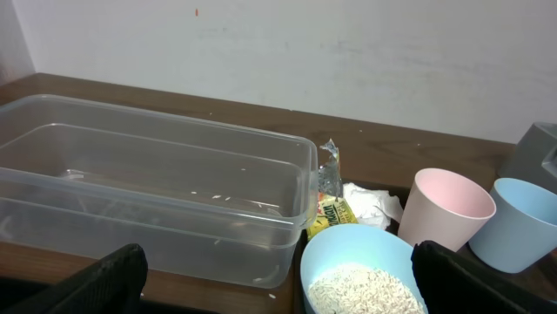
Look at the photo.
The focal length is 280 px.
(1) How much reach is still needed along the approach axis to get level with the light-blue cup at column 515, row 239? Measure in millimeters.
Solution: 145 mm
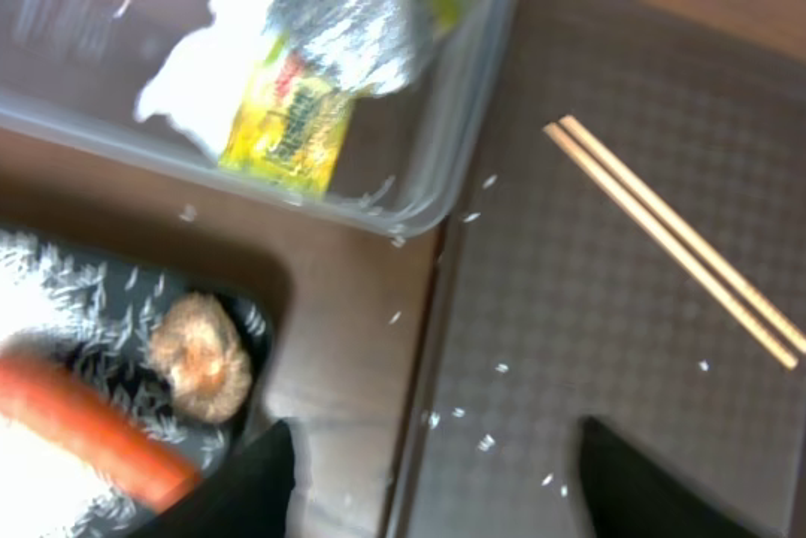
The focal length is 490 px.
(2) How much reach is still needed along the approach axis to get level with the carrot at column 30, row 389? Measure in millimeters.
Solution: 94 mm
